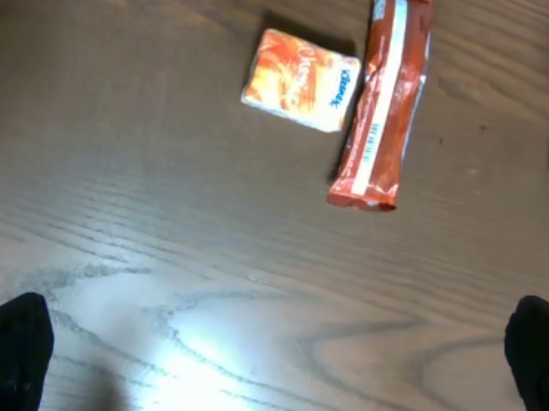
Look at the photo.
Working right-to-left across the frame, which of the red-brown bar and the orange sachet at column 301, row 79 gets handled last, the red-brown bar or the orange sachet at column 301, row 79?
the orange sachet
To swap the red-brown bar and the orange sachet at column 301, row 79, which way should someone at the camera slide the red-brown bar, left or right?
left
